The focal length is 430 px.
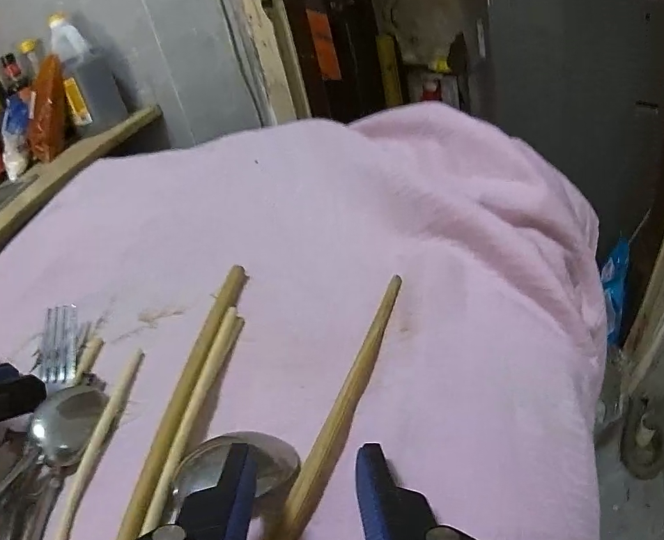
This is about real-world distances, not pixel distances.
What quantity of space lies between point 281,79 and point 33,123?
0.45 metres

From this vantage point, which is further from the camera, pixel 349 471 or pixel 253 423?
pixel 253 423

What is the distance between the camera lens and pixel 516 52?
793 mm

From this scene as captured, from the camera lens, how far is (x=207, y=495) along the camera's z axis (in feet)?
0.29

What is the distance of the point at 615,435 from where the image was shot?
2.567ft

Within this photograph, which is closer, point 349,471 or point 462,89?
point 349,471

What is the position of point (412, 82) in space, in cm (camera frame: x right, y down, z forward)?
(34.2, -79.4, 165.8)

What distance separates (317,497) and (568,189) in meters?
0.28

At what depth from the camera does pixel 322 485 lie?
12.5cm

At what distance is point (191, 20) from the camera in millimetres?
593

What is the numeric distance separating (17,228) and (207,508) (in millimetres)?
539

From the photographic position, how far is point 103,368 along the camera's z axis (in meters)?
0.19

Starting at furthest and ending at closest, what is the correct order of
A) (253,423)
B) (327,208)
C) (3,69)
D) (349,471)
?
(3,69) → (327,208) → (253,423) → (349,471)

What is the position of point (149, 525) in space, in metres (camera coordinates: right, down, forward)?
(-0.062, 0.085, 0.117)

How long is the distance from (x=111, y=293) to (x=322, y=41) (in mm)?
1238

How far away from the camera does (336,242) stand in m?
0.23

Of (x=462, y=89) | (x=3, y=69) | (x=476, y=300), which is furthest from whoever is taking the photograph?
(x=462, y=89)

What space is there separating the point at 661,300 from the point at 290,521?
0.88 metres

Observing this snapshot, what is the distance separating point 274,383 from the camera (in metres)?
0.17

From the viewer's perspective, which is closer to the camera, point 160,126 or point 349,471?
point 349,471

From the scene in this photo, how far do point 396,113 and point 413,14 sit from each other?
1672mm

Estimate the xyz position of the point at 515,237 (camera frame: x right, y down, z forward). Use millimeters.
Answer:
(84, -17, 184)

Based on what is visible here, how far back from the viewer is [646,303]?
730 millimetres
